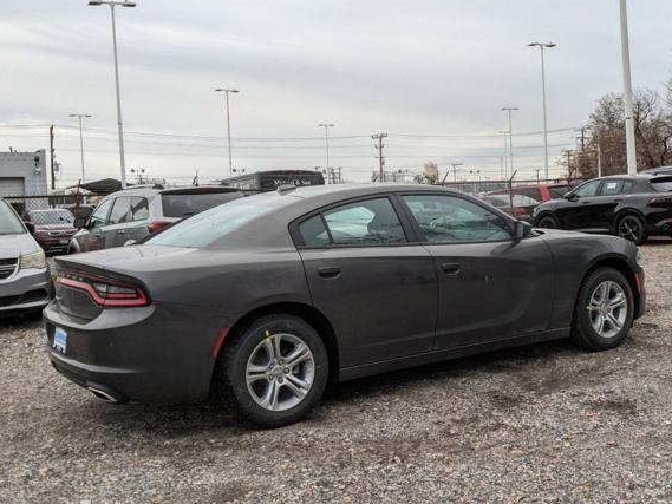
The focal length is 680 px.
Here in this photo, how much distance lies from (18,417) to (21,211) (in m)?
20.5

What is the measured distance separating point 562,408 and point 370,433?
4.06 feet

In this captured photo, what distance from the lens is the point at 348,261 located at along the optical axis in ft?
14.2

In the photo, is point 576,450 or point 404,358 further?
point 404,358

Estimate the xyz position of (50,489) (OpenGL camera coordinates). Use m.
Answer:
(-1.42, -1.18, -3.42)

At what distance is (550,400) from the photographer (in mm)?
4372

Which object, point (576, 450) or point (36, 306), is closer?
point (576, 450)

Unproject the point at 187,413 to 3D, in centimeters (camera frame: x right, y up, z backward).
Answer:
(-98, -106, -450)

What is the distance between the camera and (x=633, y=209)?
13720mm

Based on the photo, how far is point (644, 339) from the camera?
19.3 feet

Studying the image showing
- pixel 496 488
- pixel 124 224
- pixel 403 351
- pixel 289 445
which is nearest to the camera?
pixel 496 488

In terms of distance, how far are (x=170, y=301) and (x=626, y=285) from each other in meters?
3.79

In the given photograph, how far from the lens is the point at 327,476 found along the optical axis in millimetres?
3399

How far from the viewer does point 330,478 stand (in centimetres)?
337

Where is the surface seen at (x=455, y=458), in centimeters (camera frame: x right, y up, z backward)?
(62, -108, -354)

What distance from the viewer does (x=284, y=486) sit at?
10.8 ft

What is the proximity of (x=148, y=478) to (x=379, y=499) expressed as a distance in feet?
3.99

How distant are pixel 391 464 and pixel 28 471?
193 centimetres

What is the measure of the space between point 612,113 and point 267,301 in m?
67.4

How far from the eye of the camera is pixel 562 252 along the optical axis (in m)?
5.27

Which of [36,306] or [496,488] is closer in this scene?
[496,488]

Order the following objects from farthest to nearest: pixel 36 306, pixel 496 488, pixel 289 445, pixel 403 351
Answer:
pixel 36 306, pixel 403 351, pixel 289 445, pixel 496 488

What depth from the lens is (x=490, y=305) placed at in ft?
15.9
